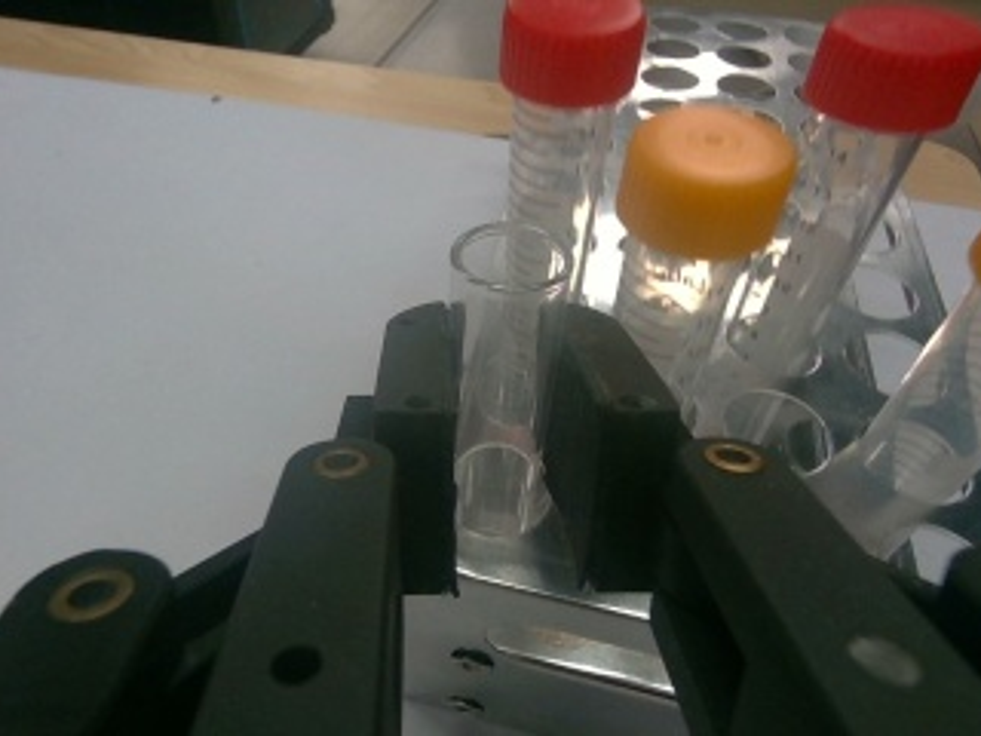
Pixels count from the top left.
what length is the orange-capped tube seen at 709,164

1.3 inches

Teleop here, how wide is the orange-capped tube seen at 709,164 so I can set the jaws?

0.6 inches

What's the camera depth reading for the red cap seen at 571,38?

3.6 inches

